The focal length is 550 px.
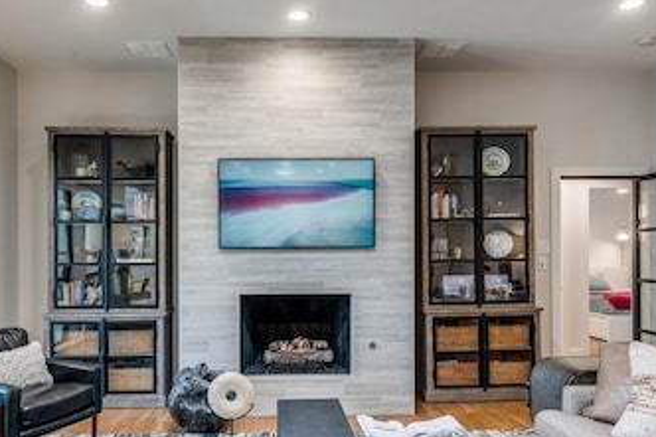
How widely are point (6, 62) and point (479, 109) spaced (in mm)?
4224

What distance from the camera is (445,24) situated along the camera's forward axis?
419 cm

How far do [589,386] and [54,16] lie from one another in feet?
13.2

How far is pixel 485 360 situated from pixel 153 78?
3837mm

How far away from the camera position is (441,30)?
4304 millimetres

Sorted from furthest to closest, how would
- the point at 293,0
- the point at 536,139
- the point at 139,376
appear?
the point at 536,139 > the point at 139,376 > the point at 293,0

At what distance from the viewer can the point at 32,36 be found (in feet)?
13.7

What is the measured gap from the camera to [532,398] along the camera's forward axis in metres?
3.05

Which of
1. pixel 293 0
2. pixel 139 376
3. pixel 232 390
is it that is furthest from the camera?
pixel 139 376

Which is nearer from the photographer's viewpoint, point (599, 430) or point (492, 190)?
point (599, 430)

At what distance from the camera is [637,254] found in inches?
217

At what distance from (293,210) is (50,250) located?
2056 millimetres

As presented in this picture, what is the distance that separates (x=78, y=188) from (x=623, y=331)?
6880 mm

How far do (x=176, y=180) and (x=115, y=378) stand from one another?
171 cm

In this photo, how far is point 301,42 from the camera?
173 inches

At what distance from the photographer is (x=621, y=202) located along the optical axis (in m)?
9.29

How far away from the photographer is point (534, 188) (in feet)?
17.3

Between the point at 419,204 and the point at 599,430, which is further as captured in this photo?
the point at 419,204

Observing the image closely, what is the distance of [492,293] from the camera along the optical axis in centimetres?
492

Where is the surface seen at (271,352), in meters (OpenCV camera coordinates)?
(-0.47, 1.10, 4.39)

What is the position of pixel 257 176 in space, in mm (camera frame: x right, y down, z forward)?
(-555, -307, 4291)

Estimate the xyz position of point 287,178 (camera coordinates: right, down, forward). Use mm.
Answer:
(-327, -292, 4312)

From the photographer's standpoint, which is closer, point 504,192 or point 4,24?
point 4,24
